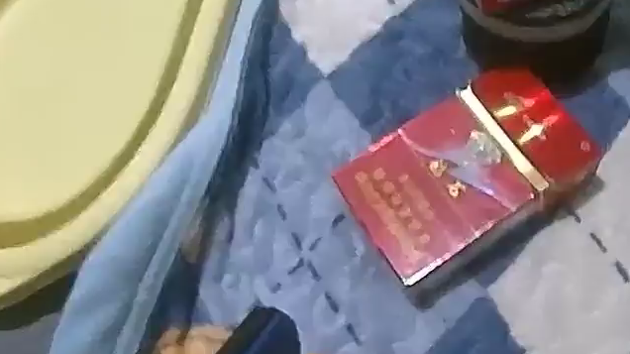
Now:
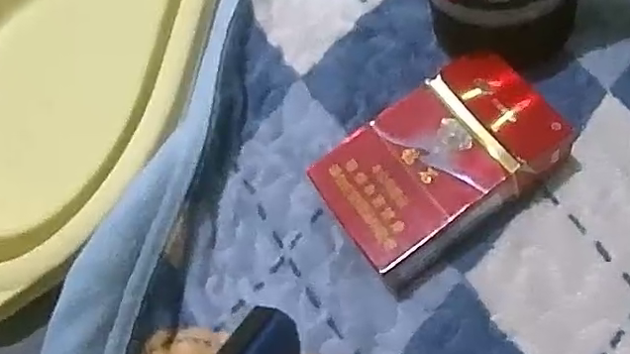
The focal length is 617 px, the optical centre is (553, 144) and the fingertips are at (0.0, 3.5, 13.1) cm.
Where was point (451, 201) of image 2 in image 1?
[477, 216]
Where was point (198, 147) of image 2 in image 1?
[220, 141]
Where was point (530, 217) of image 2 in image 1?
[552, 234]
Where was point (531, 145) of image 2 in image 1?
[559, 163]
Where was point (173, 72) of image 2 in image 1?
[196, 63]
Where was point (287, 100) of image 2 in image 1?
[311, 99]
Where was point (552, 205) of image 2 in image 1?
[574, 223]
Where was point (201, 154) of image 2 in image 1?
[222, 149]
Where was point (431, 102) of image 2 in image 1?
[460, 114]
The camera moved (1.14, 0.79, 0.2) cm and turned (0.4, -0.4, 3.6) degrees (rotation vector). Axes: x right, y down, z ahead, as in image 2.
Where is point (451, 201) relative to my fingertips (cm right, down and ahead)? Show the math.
In image 1: (477, 216)
Lens distortion: small
Corrected for the turn = (477, 216) rotated by (-0.4, 0.4, -3.6) degrees = (486, 225)
Shift in x = 486 - 451 = 35 px
Pixels from centre = 486 - 553 = -67 px
Depth = (focal length * move right - pixels from centre * move ahead) / shift = (617 * 1.14 - (-67) * 0.2) / 35 = (703.38 - (-13.4)) / 35 = 716.78 / 35 = 20.5 cm
Right of the camera = (x - centre x) * depth / focal length = (451 - 553) * 20.5 / 617 = -3.4 cm
Down from the camera = (y - centre y) * depth / focal length = (201 - 144) * 20.5 / 617 = 1.9 cm
From the fingertips = (right, down, depth) - fingertips = (-3.4, 1.9, 20.5) - (0.0, 3.5, 13.1) = (-3.4, -1.6, 7.4) cm
Would the fingertips close on that exact spot? no
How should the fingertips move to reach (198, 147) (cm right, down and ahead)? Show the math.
In image 1: (220, 141)
Lens distortion: too large to triangulate
Depth by eye ~ 20.7 cm
Right of the camera ~ -13.5 cm
Down from the camera ~ 0.1 cm
From the fingertips = (right, down, depth) - fingertips = (-13.5, 0.1, 20.7) - (0.0, 3.5, 13.1) = (-13.5, -3.4, 7.6) cm
Would the fingertips close on that exact spot? no
